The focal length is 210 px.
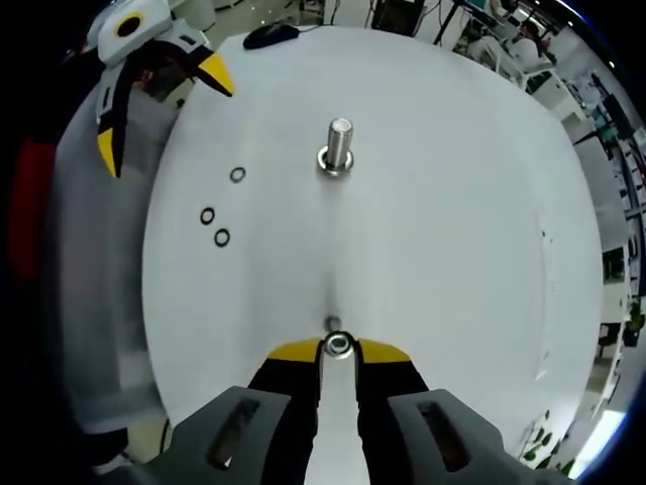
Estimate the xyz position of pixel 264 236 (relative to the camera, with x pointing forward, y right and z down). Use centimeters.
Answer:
(19.8, -6.2, -1.0)

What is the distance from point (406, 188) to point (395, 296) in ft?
0.374

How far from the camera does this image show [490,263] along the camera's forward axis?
209mm

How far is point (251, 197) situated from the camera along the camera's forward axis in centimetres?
20.3

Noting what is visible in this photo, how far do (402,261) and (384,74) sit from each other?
0.291 m

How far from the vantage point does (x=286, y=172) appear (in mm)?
209

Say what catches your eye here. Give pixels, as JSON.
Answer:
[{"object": "small silver ring washer", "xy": [338, 345]}]

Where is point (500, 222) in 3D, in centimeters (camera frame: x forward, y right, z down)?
(21.9, 22.7, -3.3)

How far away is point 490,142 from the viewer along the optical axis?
243 millimetres

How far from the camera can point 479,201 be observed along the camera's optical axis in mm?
221

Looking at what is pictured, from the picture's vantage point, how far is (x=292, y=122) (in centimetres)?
22.1

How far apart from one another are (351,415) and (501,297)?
8.92 inches

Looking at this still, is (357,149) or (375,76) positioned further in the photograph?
(375,76)

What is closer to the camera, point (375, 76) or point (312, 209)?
point (312, 209)

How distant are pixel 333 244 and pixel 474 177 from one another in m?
0.211

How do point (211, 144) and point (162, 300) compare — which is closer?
point (162, 300)

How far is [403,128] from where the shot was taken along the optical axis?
23.0cm

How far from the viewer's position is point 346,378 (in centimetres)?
18.0
